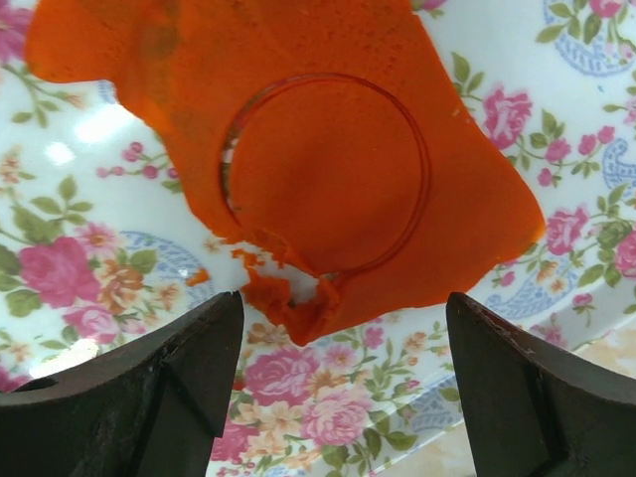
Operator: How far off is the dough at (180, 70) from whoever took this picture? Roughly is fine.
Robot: 128 millimetres.
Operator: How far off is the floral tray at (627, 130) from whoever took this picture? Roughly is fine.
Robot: 147 millimetres.
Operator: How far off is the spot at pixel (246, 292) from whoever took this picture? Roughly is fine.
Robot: 156 millimetres.
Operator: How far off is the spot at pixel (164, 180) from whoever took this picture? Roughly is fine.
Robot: 139 millimetres.
